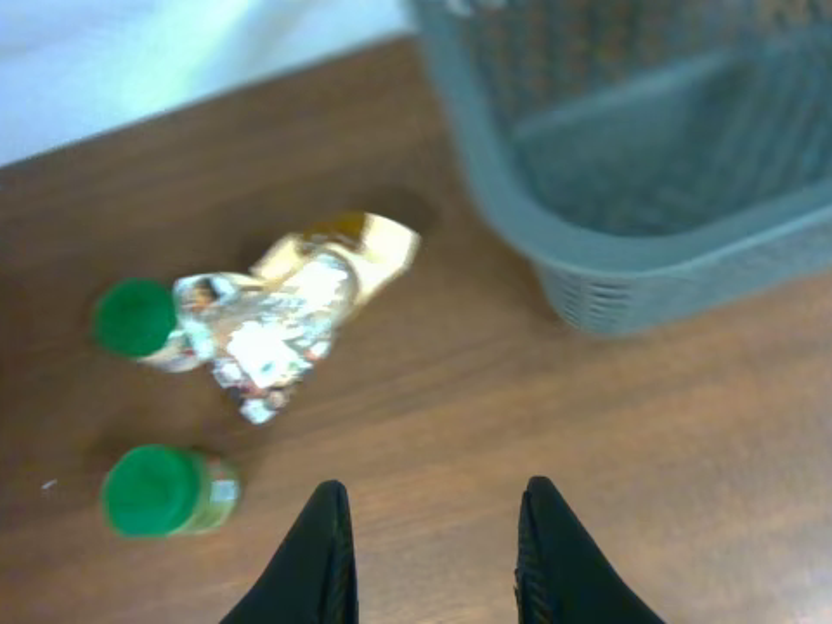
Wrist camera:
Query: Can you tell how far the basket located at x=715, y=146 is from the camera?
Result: 20 inches
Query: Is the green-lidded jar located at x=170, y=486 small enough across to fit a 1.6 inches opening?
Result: nope
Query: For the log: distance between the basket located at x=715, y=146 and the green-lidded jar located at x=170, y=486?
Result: 21 inches
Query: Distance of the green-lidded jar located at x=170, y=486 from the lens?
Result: 16 inches
